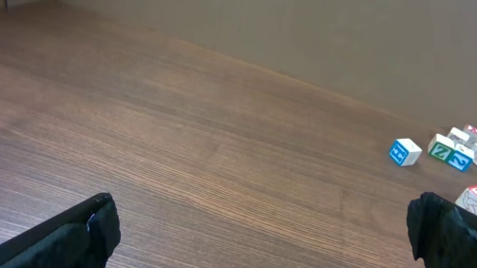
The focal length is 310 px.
Operator: Suppose the fingers open to 0.02 meters. Is the blue-marked cube at (406, 151) narrow enough to slip between them? Write 1 for yes and 0 for no.
Robot: 0
Operator: For moving the baseball cube at (475, 200) to the blue-marked cube at (406, 151), state the direction in the image: up or down.
Robot: up
